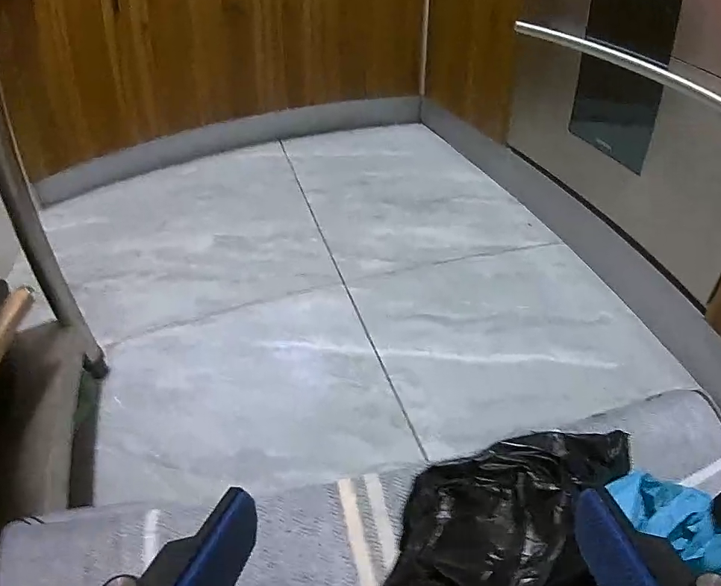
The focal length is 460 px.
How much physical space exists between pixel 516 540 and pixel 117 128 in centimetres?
136.3

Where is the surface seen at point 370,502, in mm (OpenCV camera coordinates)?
(4, 110, 226)

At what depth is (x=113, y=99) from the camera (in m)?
1.065

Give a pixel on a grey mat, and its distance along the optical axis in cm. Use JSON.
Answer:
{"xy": [269, 557], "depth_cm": 20.2}

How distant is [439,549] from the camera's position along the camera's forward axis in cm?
12.8

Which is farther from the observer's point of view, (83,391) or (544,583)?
(83,391)

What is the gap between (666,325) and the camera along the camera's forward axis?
1.986 feet

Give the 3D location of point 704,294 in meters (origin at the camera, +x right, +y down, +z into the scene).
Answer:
(0.482, -0.020, 0.518)

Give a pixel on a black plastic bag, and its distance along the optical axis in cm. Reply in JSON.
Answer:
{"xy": [493, 534], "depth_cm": 13.0}

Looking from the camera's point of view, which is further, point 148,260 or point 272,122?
point 272,122

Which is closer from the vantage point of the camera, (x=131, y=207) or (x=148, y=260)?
(x=148, y=260)

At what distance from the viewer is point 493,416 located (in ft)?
1.758

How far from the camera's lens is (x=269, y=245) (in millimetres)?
861

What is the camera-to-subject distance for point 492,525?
0.433 feet

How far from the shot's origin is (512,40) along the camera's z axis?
833mm

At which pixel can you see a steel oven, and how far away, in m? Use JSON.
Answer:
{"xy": [657, 34], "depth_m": 0.485}

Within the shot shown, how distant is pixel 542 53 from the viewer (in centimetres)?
75.6

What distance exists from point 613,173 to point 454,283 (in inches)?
13.08

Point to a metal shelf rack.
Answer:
(7, 171)

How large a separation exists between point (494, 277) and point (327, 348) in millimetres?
315

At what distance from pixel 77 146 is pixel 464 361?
121.2cm
